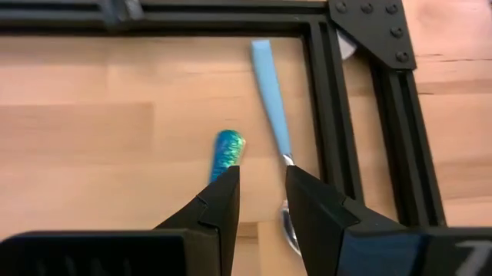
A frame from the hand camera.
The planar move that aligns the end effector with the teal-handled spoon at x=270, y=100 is 0.8cm to the right and 1.6cm up.
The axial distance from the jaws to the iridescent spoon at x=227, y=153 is 6.8cm.
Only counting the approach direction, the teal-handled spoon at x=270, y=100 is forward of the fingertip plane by 9.2cm.
